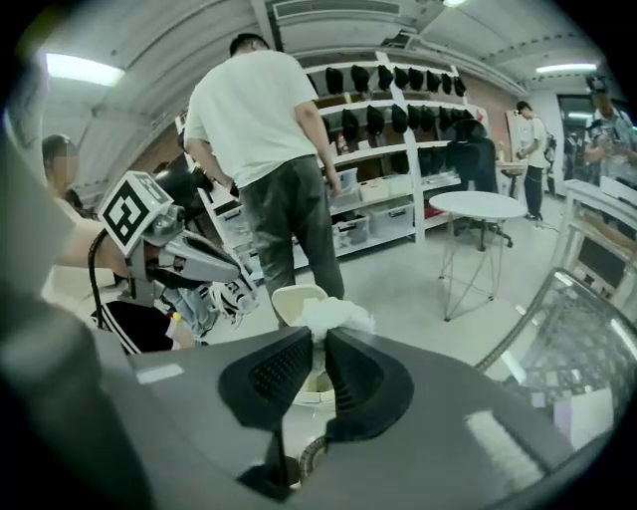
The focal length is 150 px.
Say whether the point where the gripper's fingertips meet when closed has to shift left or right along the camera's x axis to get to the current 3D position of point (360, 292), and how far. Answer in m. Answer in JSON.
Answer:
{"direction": "right", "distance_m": 0.326}

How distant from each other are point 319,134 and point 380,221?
100.0cm

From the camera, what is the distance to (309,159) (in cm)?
51.7

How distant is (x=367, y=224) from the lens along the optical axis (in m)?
1.307

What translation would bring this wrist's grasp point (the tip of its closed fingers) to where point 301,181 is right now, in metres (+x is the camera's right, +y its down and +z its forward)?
(-0.068, -0.321, 0.423)

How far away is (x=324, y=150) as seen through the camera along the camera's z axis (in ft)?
1.906

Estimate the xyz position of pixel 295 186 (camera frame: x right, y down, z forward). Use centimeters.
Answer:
(-9.9, -25.2, 53.7)

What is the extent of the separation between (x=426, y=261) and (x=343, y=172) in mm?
1056

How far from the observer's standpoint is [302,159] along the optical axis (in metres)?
0.499

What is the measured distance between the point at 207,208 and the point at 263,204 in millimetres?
1129

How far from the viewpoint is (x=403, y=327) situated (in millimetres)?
790

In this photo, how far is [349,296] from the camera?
1157 millimetres

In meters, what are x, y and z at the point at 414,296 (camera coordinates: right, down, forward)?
(0.670, 0.312, 0.949)

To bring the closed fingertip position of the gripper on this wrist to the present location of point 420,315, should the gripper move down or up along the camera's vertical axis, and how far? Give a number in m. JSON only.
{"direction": "down", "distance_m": 0.346}

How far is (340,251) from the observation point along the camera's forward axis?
1.466m

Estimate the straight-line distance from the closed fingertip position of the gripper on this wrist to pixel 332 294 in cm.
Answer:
73.3

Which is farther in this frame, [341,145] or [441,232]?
[441,232]

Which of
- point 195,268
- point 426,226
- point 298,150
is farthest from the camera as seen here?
point 426,226

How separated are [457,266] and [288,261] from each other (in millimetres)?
1343

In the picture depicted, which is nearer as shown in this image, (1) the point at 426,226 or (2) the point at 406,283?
(2) the point at 406,283

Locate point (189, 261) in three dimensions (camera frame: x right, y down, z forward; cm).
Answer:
(-15.8, 1.0, 14.5)

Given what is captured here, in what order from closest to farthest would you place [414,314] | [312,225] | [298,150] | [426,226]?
[298,150], [312,225], [414,314], [426,226]

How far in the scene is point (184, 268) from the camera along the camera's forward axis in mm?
144

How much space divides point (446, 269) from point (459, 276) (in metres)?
0.128

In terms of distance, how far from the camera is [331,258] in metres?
0.739

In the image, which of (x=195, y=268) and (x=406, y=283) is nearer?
(x=195, y=268)

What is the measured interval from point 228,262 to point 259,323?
47.50 inches
